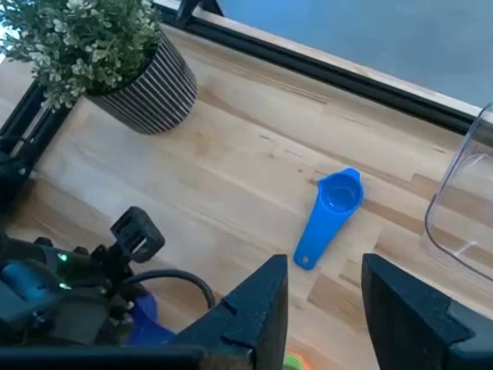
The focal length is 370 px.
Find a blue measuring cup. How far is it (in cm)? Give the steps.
Location: (327, 216)
Edge pixels: (315, 266), (348, 167)
Apparent size = √((348 − 315)² + (266 − 167)²) = 104 px
Physical size ≈ 12.9 cm
Depth = focal length × physical size / apparent size = 370 × 12.9 / 104 = 45.9 cm
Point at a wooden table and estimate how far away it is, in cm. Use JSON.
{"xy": [243, 161], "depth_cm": 51.2}
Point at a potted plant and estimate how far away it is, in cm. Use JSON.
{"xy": [106, 51], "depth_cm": 37.3}
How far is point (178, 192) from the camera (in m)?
0.517
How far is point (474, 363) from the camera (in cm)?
5.2
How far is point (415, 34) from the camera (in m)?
1.480
